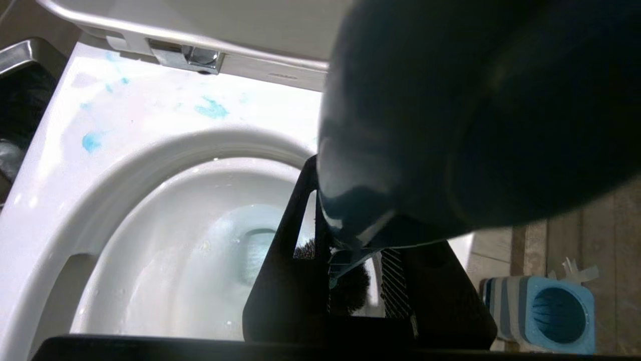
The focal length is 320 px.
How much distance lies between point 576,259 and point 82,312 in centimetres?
72.6

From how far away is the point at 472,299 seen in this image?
7.5 centimetres

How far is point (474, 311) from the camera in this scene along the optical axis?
2.83 inches

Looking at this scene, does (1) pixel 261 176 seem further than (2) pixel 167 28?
Yes

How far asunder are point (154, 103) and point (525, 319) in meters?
0.568

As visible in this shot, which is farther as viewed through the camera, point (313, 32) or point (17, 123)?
point (17, 123)

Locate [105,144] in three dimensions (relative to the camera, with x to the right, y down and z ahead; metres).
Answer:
(-0.193, -0.031, 0.283)

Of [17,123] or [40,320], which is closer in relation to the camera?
[40,320]

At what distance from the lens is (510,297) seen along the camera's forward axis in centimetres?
52.3

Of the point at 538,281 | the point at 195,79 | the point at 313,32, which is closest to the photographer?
the point at 313,32

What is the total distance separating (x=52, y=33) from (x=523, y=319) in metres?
0.939

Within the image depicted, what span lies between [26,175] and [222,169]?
16.5cm

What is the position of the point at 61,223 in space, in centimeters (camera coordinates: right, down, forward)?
(-21.7, 3.7, 26.2)

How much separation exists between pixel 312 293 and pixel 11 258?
30.5 cm

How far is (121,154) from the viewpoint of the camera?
0.923 feet

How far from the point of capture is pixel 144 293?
35.5 cm

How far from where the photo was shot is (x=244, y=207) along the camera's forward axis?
0.413m

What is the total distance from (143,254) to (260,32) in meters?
0.266

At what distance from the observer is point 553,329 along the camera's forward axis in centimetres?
47.7

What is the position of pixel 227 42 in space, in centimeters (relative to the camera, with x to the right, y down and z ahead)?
(-7.9, -11.2, 26.3)

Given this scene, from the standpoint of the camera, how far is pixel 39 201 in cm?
26.6

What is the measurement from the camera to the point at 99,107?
29.2 centimetres

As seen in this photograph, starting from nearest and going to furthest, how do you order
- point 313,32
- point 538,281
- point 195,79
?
point 313,32 → point 195,79 → point 538,281
